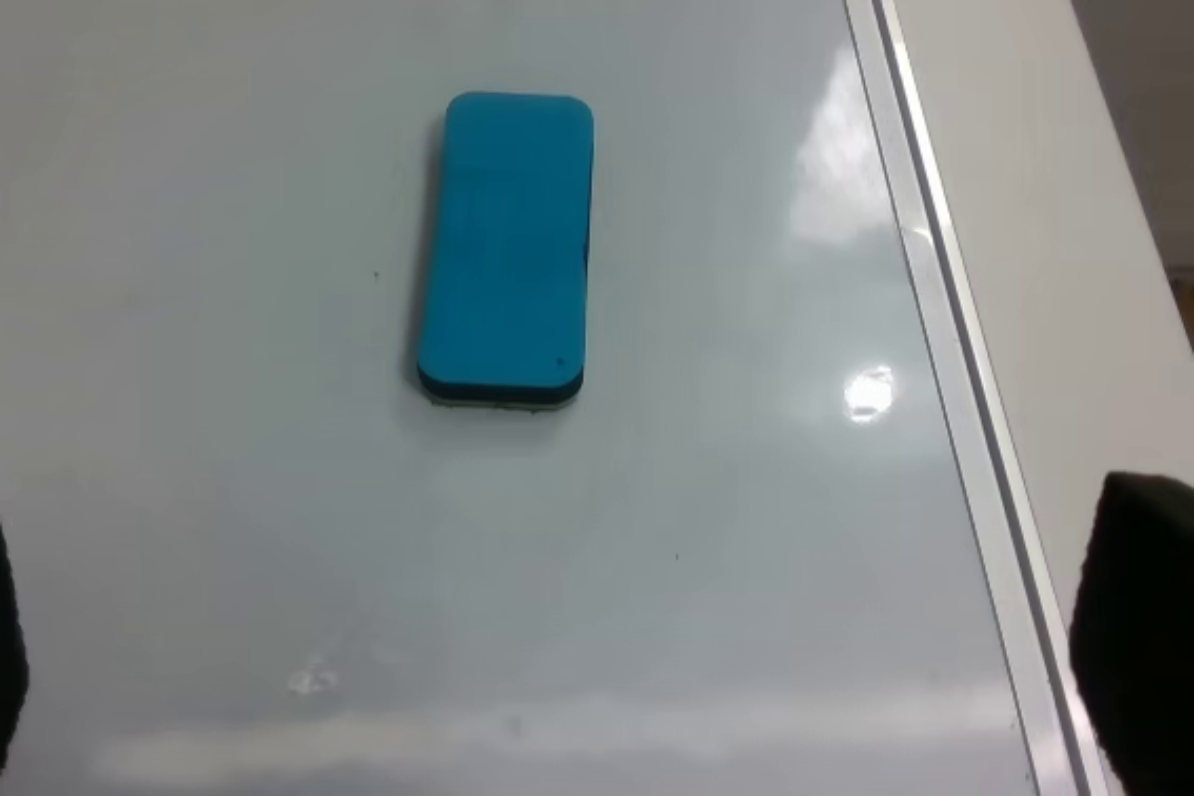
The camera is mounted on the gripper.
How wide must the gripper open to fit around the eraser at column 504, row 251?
Something like 50 mm.
